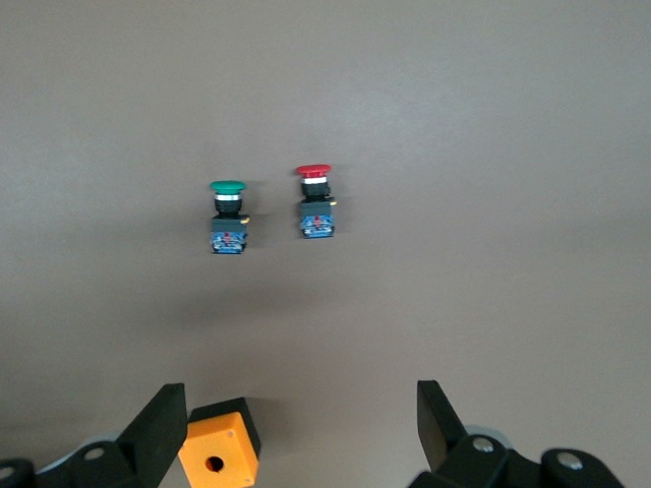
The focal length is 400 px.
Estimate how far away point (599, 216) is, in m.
0.457
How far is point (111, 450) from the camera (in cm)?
10.5
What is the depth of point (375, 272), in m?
0.469
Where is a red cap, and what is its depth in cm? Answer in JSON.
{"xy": [312, 170], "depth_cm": 41.2}
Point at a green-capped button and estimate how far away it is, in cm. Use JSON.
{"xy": [227, 187], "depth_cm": 41.5}
